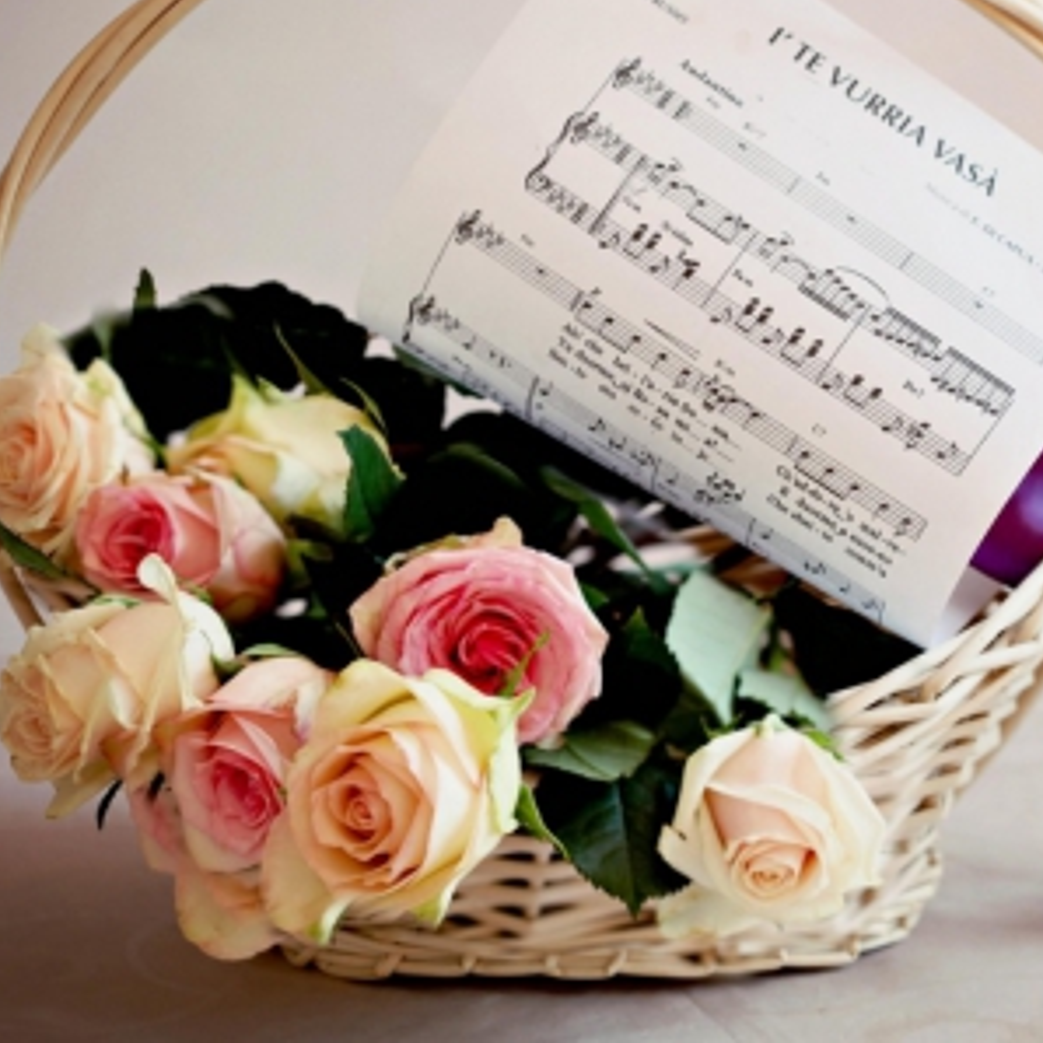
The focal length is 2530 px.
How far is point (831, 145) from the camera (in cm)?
76.4
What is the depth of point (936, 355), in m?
0.756
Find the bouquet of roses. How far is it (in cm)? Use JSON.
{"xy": [393, 638], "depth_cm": 68.9}
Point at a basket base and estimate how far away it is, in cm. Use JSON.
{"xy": [603, 932], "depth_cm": 75.7}
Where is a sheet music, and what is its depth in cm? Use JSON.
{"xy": [761, 264], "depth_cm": 75.8}
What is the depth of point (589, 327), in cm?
76.5
